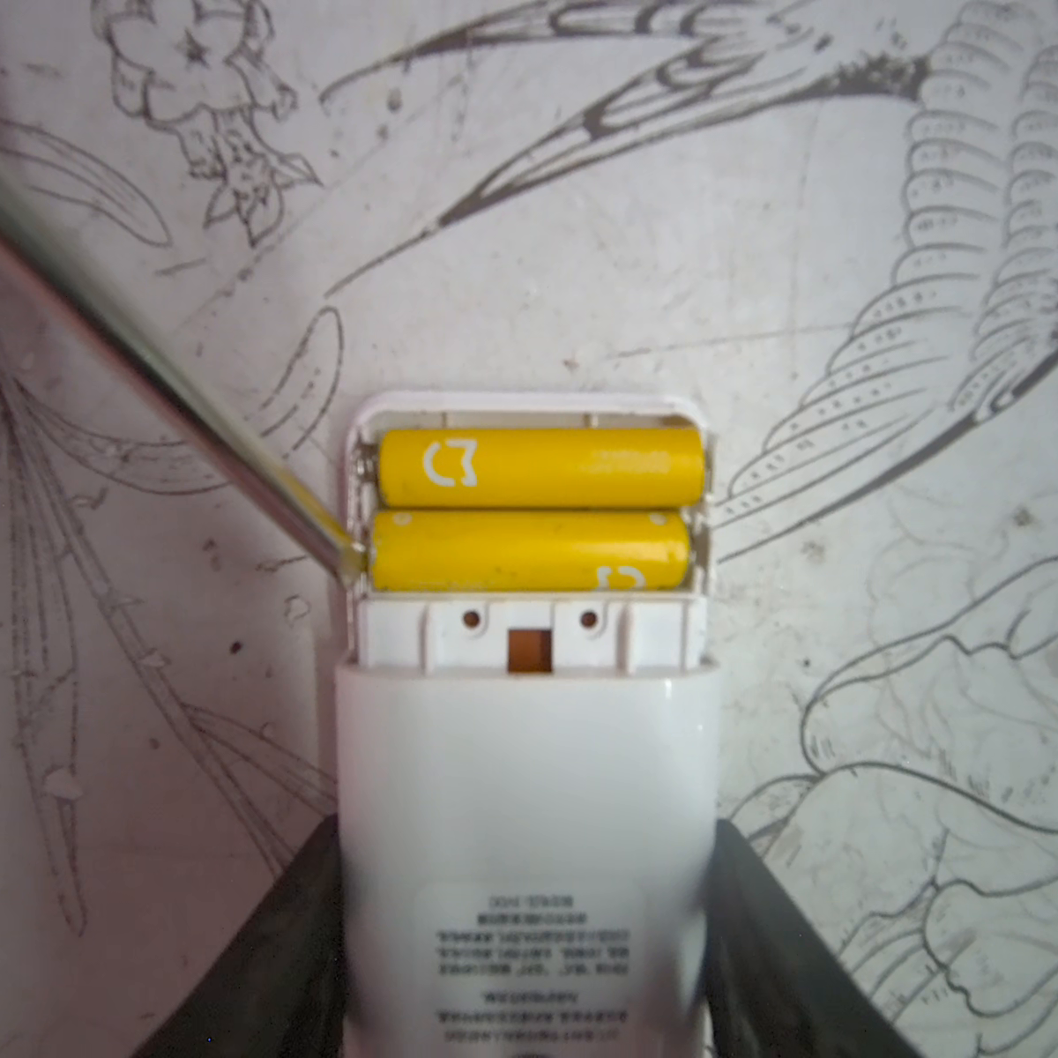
### How much does the yellow battery at (431, 548) measure along its longest side? Measure in centimeters.
4

### Could you tell me how far apart the flower-sketch table cover at (972, 240) and the yellow battery at (431, 548) really are? Measure in centimeters.
9

### Could you estimate how far the yellow battery at (431, 548) is from the camera? Measure in centimeters.
8

